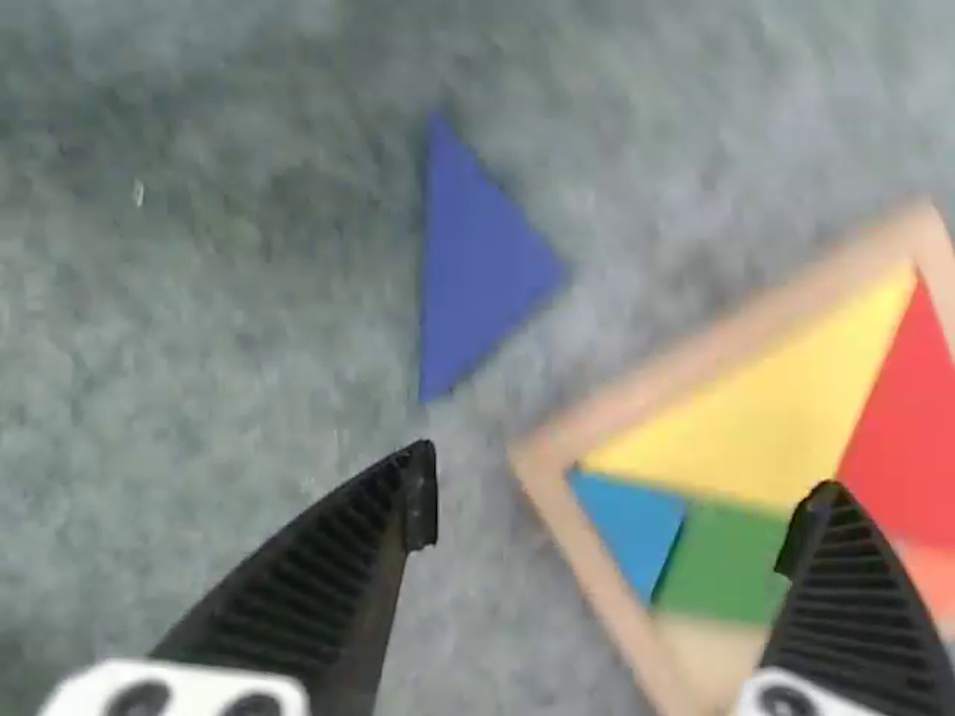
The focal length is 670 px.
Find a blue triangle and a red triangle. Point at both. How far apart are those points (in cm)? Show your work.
Blue triangle: pixel (493, 269), depth ≈ 15.9 cm
Red triangle: pixel (897, 469), depth ≈ 18.6 cm
Gap across the image ≈ 12.3 cm
Depth gap = 18.6 − 15.9 = 2.7 cm
Straight-line distance = √(gap across the image² + depth gap²) = √(12.3² + 2.7²) = 12.6 cm
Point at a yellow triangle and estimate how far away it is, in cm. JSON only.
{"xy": [764, 431], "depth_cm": 17.9}
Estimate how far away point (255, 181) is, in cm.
15.7
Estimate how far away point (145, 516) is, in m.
0.176
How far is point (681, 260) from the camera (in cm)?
17.3
